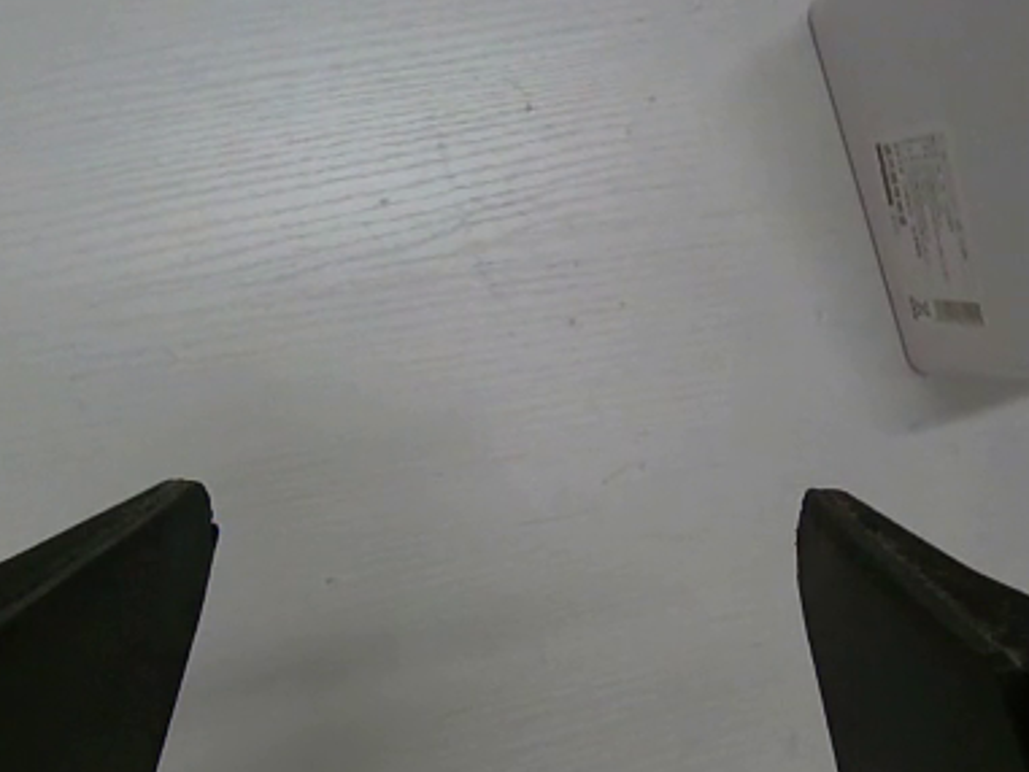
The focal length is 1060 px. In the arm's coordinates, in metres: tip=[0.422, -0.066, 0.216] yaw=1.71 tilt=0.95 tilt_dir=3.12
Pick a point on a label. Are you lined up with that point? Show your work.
Label: pixel (925, 209)
Where the gripper would land if lowered vertically: (387, 471)
Error right in the picture ≈ 0.164 m
Error up in the picture ≈ 0.084 m
Picture right, in the arm's axes = (cos(yaw), sin(yaw)) = (cos(1.71), sin(1.71)) = (-0.139, 0.990)
Picture up, in the arm's axes = (-sin(yaw), cos(yaw)) = (-0.990, -0.139)
Move = error right × picture right + error up × picture up = 0.164 × (-0.139, 0.990) + 0.084 × (-0.990, -0.139) = (-0.106, 0.151) m
Target = tip + move = (0.422, -0.066) + (-0.106, 0.151) = (0.316, 0.085) m
Distance to move = √((-0.106)² + 0.151²) = 0.184 m
Lined up (within 0.02 m)? 0.184 ≥ 0.02, so no
